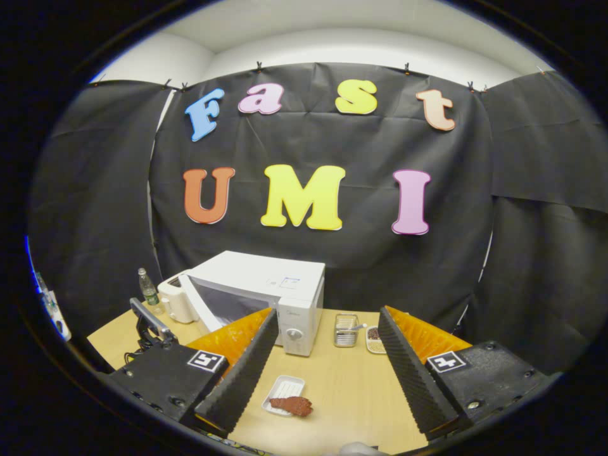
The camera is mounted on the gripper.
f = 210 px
depth at the point at (372,311)	35.3 in.
farther from lens, the point at (196,175) or the point at (224,344)	The point at (196,175).
the point at (380,224) observed depth	32.7 in.
the point at (344,83) depth from viewpoint	30.5 in.
the point at (361,359) distance to camera	19.2 in.
estimated depth of the point at (348,147)	33.0 in.
point-to-point distance the point at (344,83)–the point at (196,175)	37.4 in.
